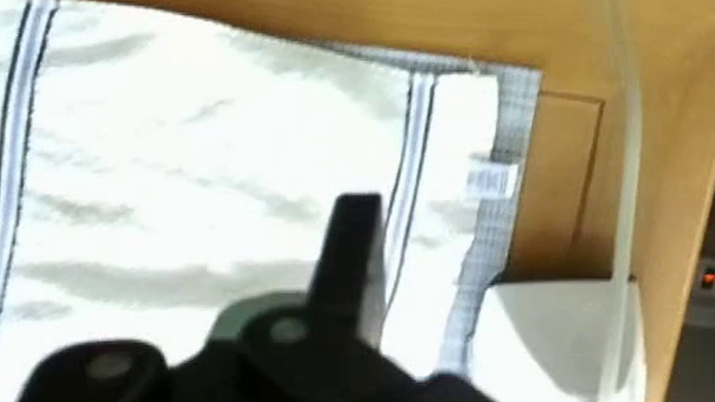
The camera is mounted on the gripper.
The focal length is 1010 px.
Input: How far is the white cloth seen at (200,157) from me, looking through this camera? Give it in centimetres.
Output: approximately 61.6 cm
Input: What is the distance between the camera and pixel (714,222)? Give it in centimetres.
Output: approximately 118.3 cm
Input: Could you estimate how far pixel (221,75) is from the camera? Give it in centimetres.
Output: approximately 59.4 cm
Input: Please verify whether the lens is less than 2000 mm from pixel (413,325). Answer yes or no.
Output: yes
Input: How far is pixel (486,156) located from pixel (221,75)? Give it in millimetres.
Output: approximately 167 mm
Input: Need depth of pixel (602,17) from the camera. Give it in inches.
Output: approximately 23.0 in
